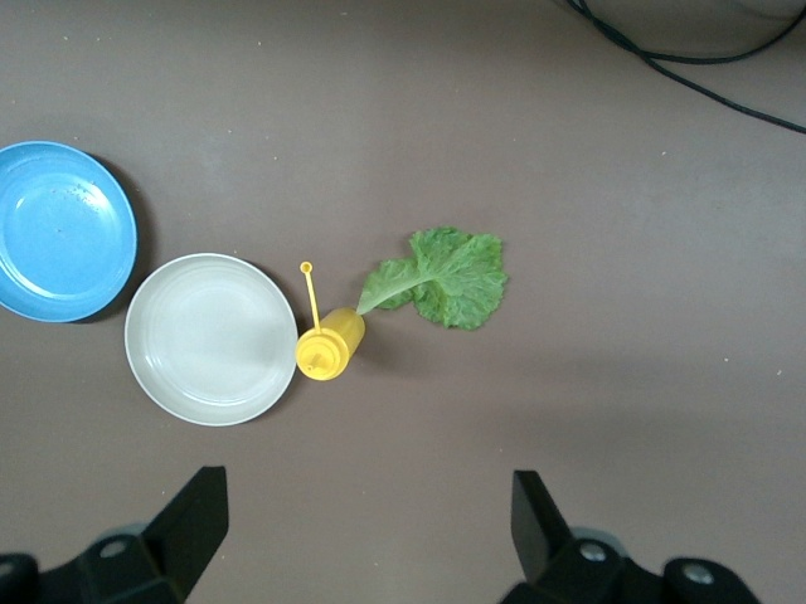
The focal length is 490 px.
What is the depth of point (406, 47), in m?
0.527
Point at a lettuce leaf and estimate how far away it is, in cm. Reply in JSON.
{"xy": [455, 277], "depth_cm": 54.0}
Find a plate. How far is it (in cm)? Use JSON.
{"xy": [68, 229], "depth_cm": 54.8}
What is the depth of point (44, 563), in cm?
61.4
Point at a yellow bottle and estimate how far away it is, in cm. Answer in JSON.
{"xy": [325, 346], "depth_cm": 41.9}
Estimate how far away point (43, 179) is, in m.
0.542
